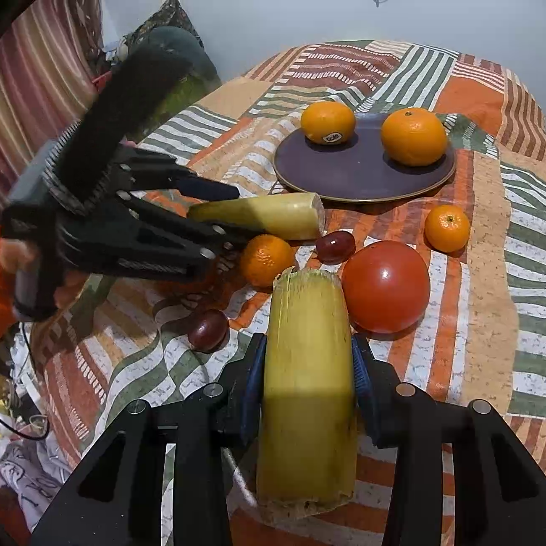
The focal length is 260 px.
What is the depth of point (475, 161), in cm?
22.1
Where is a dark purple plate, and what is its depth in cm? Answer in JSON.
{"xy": [354, 171], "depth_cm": 23.8}
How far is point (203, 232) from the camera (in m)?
0.138
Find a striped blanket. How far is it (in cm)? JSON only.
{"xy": [515, 329], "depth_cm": 11.2}
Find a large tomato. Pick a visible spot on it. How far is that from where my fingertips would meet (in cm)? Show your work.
Where the fingertips would meet: pixel (308, 350), depth ≈ 12.9 cm
Large tomato: pixel (384, 279), depth ≈ 11.9 cm
Forward = object depth - fingertip depth = 11.9 - 12.9 = -1.0 cm
Right of the fingertips ≈ 3.6 cm
Down from the fingertips ≈ -3.6 cm
Distance = √(forward² + right² + down²) = √((-1.0)² + 3.6² + (-3.6)²) = 5.2 cm
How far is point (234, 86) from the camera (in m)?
0.395
